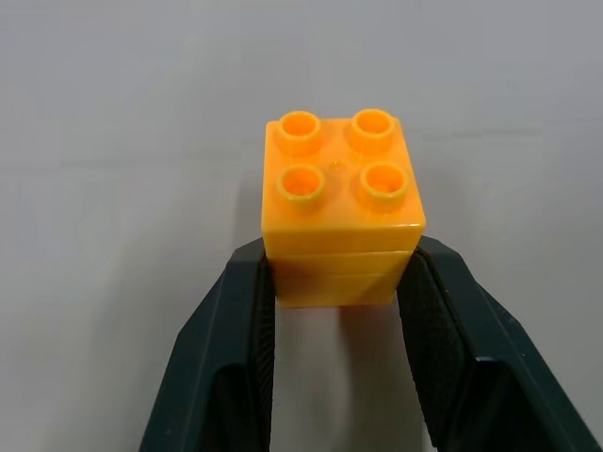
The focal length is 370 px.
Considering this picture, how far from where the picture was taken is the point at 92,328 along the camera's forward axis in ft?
0.34

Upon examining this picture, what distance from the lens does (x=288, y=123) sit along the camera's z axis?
8.5 centimetres

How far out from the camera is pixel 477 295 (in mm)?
66

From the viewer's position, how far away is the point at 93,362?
9.9 centimetres

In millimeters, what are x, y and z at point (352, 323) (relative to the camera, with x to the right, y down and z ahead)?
(14, 26, 99)

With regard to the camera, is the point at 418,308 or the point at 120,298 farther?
the point at 120,298

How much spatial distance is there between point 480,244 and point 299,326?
6.3 centimetres

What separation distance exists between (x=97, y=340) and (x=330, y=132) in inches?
3.32

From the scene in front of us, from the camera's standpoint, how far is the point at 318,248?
0.257 feet

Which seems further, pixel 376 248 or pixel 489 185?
pixel 489 185

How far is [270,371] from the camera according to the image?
8.1cm

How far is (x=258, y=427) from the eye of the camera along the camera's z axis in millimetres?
65

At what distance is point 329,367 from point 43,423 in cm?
7.2

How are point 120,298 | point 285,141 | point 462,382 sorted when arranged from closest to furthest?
1. point 462,382
2. point 285,141
3. point 120,298

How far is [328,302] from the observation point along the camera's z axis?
0.334 ft

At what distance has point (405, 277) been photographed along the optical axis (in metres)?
0.09

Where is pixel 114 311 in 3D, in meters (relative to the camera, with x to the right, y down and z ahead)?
(-0.054, 0.025, 0.107)

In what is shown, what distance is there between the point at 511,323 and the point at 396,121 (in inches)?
2.01

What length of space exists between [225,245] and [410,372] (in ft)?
0.21

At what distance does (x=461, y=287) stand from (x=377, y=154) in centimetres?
3.4

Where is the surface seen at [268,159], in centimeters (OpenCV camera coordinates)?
(-0.7, -1.5, 8.4)

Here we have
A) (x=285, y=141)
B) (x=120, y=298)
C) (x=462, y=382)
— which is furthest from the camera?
(x=120, y=298)
